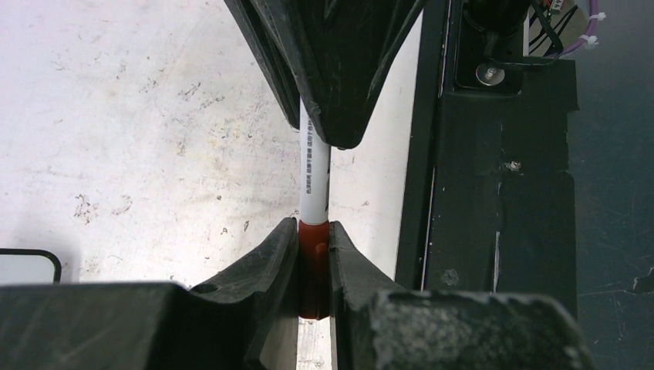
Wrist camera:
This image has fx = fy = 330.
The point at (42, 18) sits 46 cm from the camera.
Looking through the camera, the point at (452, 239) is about 32 cm away.
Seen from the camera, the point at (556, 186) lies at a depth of 33 cm.
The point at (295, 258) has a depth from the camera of 12 cm.
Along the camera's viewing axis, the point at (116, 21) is 45 cm out.
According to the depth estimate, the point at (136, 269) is 35 cm from the camera.
